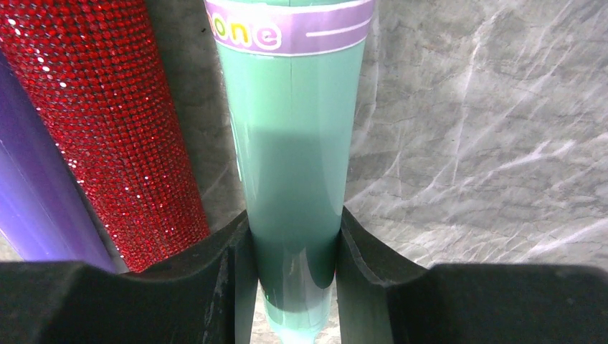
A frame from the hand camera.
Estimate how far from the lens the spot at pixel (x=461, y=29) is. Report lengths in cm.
10.1 centimetres
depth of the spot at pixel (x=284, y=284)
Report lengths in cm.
11.7 centimetres
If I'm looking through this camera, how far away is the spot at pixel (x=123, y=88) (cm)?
9.3 centimetres
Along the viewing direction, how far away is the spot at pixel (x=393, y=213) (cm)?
14.9 centimetres
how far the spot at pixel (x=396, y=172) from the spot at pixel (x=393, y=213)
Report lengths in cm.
2.4 centimetres
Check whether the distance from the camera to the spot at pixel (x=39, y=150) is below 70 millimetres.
no
